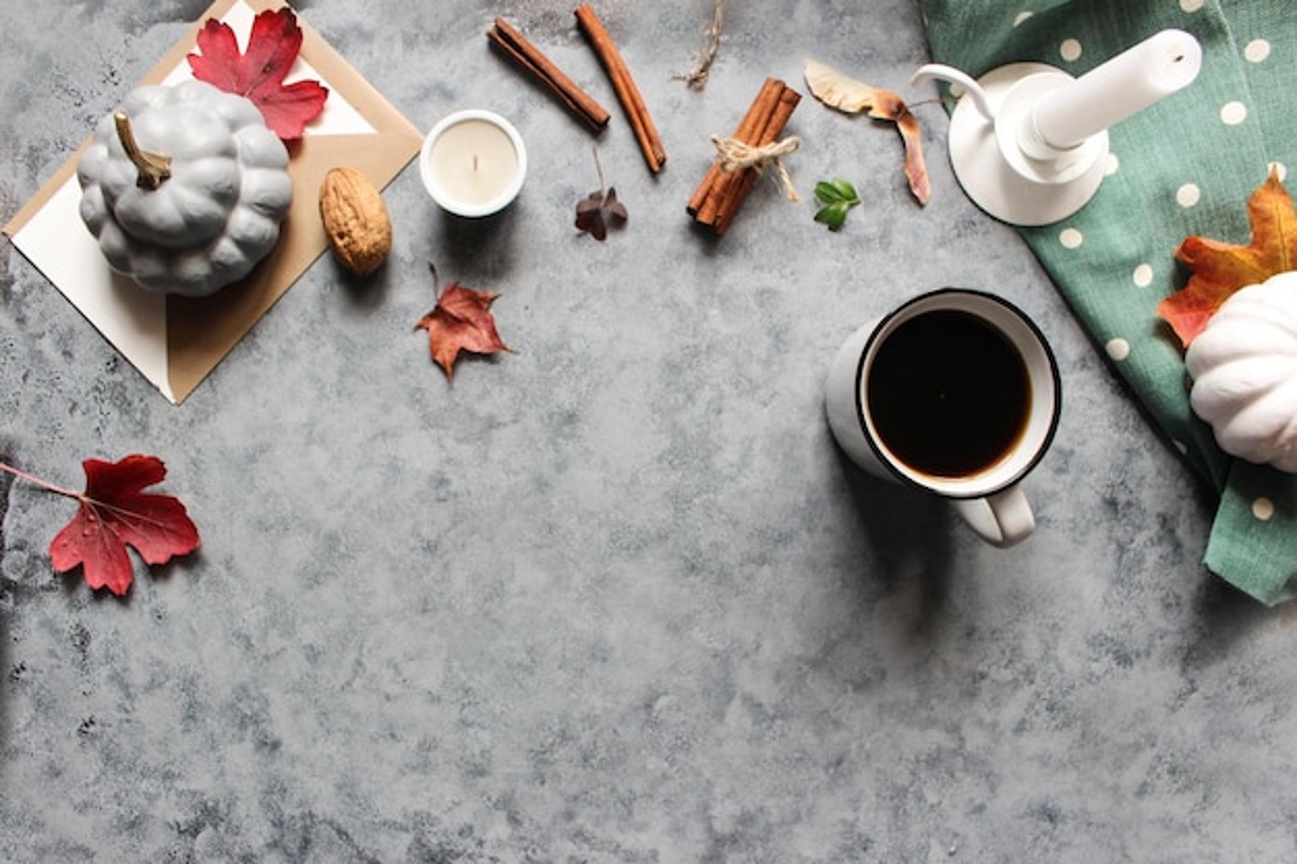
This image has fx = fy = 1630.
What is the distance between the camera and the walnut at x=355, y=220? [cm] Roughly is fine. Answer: approximately 63 cm
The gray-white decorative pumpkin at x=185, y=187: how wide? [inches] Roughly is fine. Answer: approximately 3 in
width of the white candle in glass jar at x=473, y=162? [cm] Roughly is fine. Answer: approximately 4 cm
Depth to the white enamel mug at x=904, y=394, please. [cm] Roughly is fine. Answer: approximately 60 cm
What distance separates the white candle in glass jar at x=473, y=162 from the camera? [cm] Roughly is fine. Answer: approximately 64 cm
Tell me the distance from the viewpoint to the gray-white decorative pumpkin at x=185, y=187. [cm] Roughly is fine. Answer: approximately 60 cm
